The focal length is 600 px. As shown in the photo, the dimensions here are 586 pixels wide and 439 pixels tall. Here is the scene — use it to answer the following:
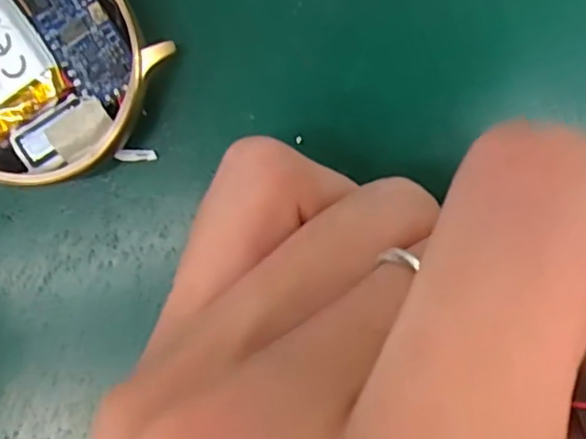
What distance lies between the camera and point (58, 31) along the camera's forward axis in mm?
113

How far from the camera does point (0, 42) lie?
0.113m

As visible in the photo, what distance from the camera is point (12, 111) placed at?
115mm

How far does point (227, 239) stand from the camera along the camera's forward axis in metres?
0.094

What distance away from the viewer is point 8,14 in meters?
0.113

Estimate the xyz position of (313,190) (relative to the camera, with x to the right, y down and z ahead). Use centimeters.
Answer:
(0.3, -0.5, 9.8)

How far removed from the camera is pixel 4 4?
0.369ft

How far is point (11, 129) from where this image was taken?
0.115 meters

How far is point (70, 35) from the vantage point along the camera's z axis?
11.3 cm

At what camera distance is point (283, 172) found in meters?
0.095

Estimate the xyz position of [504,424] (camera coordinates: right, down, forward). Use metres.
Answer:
(0.020, 0.019, 0.055)
